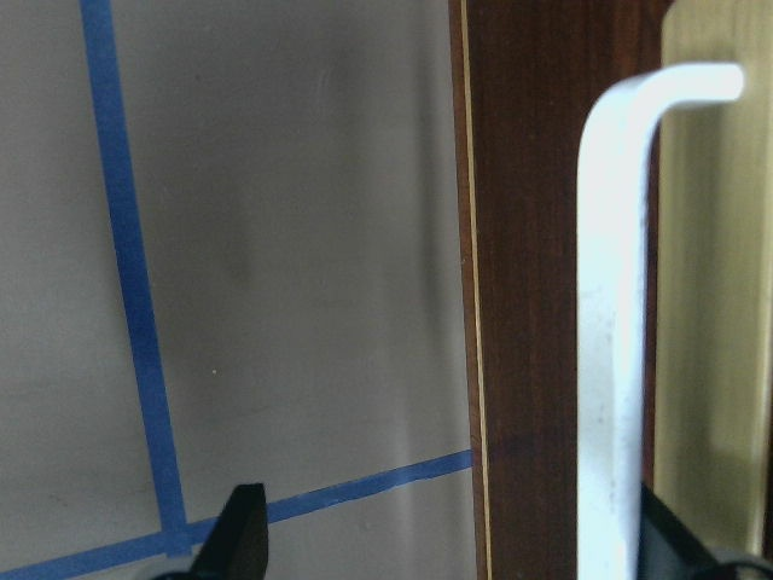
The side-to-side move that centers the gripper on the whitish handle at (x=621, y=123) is 0.04 metres to the right.
